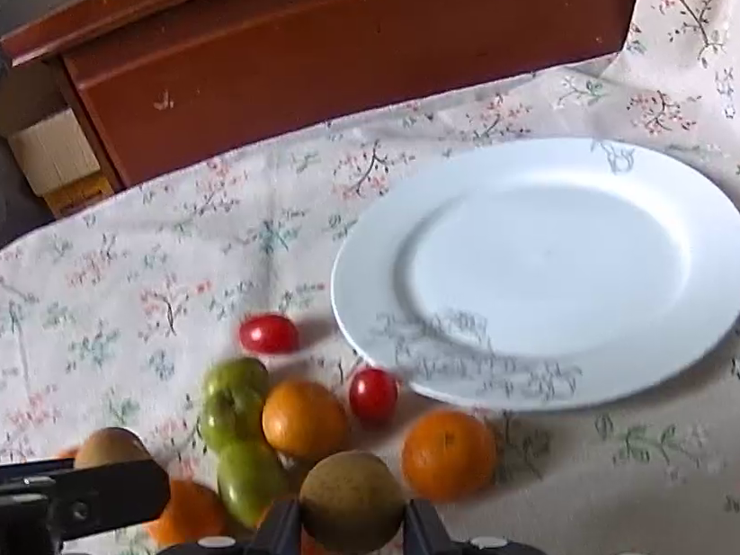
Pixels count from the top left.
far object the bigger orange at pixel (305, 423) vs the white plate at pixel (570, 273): the white plate
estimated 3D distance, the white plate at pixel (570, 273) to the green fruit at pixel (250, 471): 17.5 centimeters
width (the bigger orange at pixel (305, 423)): 3.3 centimeters
